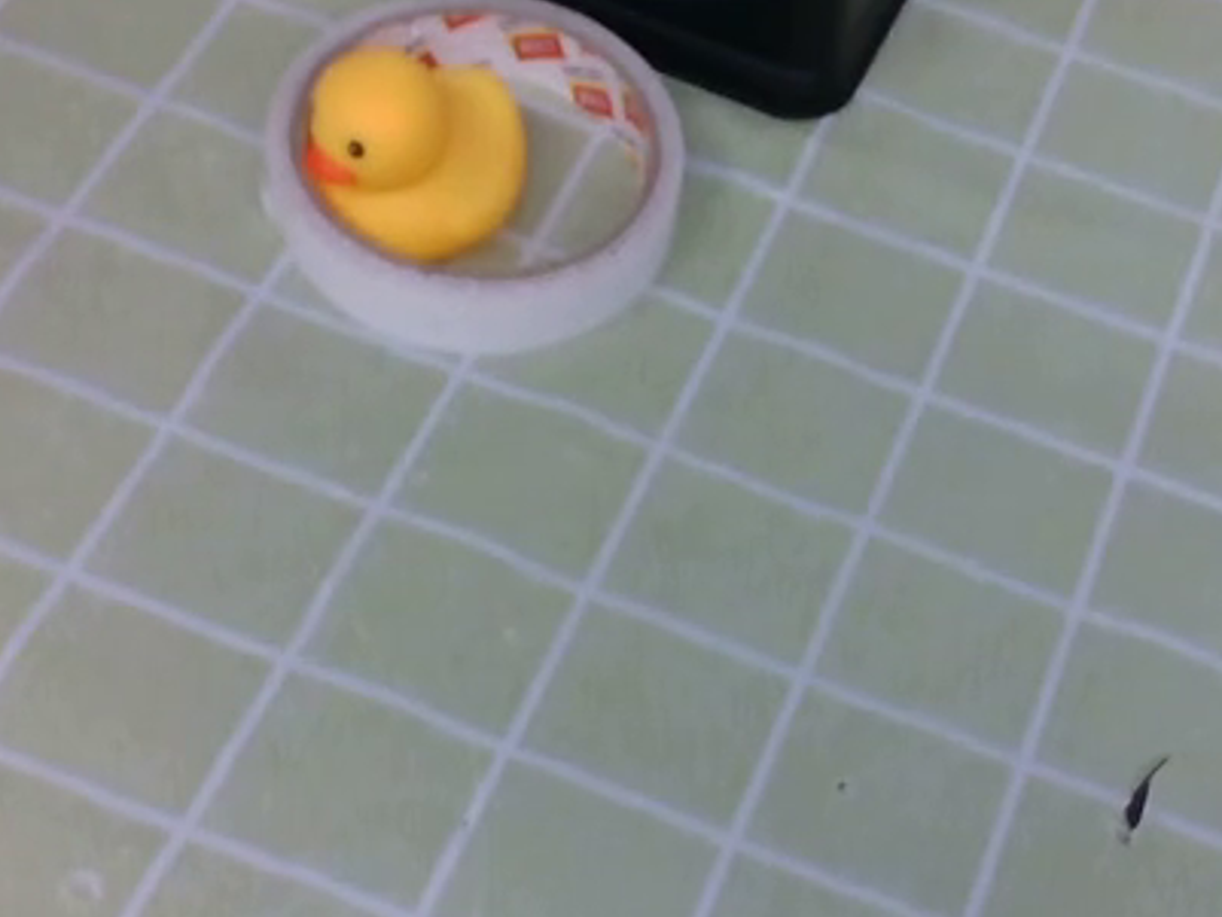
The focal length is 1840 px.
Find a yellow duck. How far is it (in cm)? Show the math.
Pixel: (419, 147)
Opposite edges: (309, 133), (526, 181)
Size in the image = √((526 - 309)² + (181 - 133)²) = 222 px
Actual size ≈ 5.0 cm
Depth = focal length × actual size / size in the image = 1840 × 5.0 / 222 = 41.4 cm
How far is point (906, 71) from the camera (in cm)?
47.3
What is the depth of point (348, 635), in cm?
37.4
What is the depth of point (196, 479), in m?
0.387
